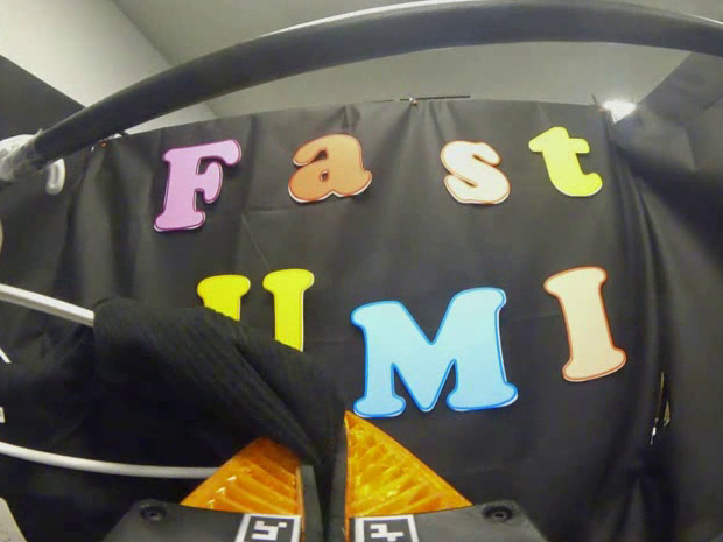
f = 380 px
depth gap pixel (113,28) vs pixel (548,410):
58.5 cm
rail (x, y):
(419,28)
